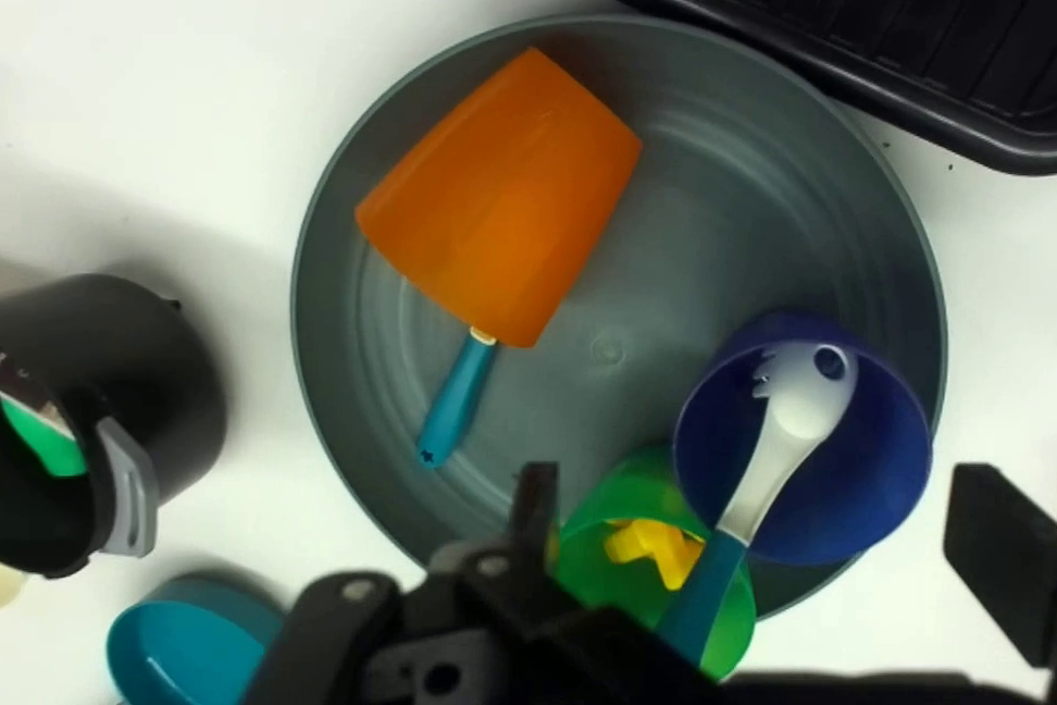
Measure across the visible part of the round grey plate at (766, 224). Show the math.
Physical size ≈ 23.9 cm
Edges: (295, 341), (891, 176)
Size in the image = √((891 − 295)² + (341 − 176)²) = 618 px
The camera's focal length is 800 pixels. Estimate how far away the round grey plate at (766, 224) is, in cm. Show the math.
Depth = focal length × physical size ÷ size in the image = 800 × 23.9 ÷ 618 = 30.9 cm
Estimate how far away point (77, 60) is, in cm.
34.0
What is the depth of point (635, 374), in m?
0.339
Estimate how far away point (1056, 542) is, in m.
0.127
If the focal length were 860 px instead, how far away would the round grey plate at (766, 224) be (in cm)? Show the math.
Depth = focal length × physical size ÷ size in the image = 860 × 23.9 ÷ 618 = 33.3 cm
